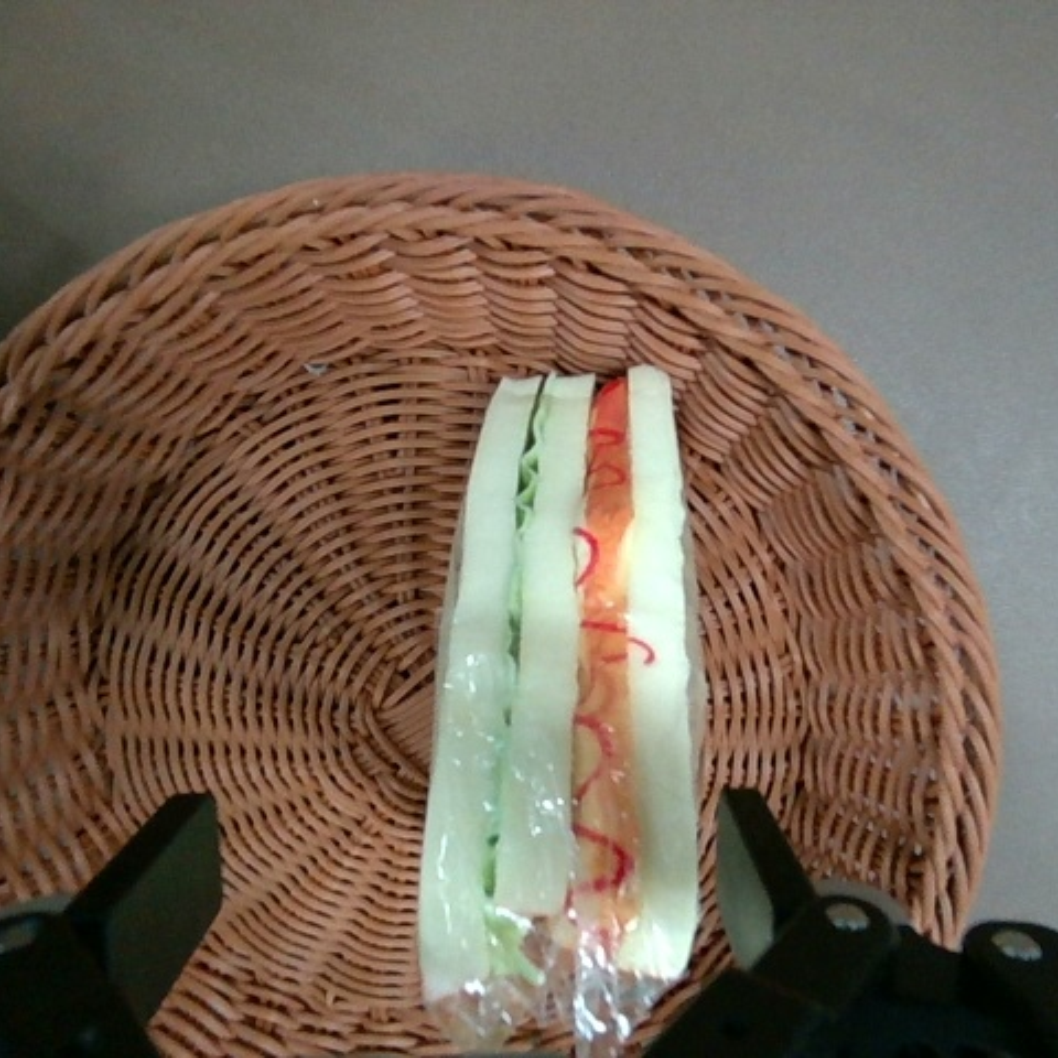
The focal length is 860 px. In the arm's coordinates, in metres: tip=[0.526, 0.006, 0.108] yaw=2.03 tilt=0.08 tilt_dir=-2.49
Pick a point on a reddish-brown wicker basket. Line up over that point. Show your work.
Reddish-brown wicker basket: pixel (164, 552)
Where the gripper would land: (524, 814)
Gap right in the picture ≈ -0.113 m
Gap up in the picture ≈ 0.042 m
Picture right, in the arm's axes = (cos(yaw), sin(yaw)) = (cos(2.03), sin(2.03)) = (-0.443, 0.896)
Picture up, in the arm's axes = (-sin(yaw), cos(yaw)) = (-0.896, -0.443)
Move = gap right × picture right + gap up × picture up = -0.113 × (-0.443, 0.896) + 0.042 × (-0.896, -0.443) = (0.012, -0.120) m
New position = tip + move = (0.526, 0.006) + (0.012, -0.120) = (0.538, -0.114) m
Length of the move = √(0.012² + (-0.120)²) = 0.121 m
Lined up to begin with (within 0.02 m)? 0.121 ≥ 0.02, so no
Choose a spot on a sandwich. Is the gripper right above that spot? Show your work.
Sandwich: pixel (563, 704)
Where the gripper would land: (524, 814)
Gap right in the picture ≈ 0.007 m
Gap up in the picture ≈ 0.021 m
Picture right, in the arm's axes = (cos(yaw), sin(yaw)) = (cos(2.03), sin(2.03)) = (-0.443, 0.896)
Picture up, in the arm's axes = (-sin(yaw), cos(yaw)) = (-0.896, -0.443)
Move = gap right × picture right + gap up × picture up = 0.007 × (-0.443, 0.896) + 0.021 × (-0.896, -0.443) = (-0.022, -0.003) m
New position = tip + move = (0.526, 0.006) + (-0.022, -0.003) = (0.504, 0.003) m
Length of the move = √((-0.022)² + (-0.003)²) = 0.022 m
Lined up (within 0.02 m)? 0.022 ≥ 0.02, so no
